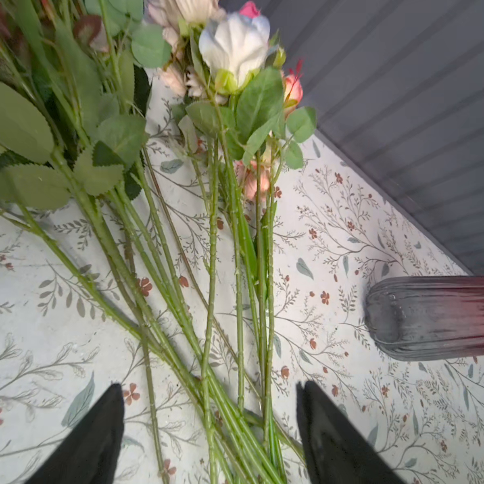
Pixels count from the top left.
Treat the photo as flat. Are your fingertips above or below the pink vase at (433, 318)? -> The fingertips appear below the pink vase at (433, 318) in the photo.
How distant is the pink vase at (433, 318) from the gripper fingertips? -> Around 0.331 m to the pink vase at (433, 318).
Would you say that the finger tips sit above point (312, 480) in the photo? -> Yes.
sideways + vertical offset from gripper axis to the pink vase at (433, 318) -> Move the gripper 0.254 m to the right and 0.121 m down.
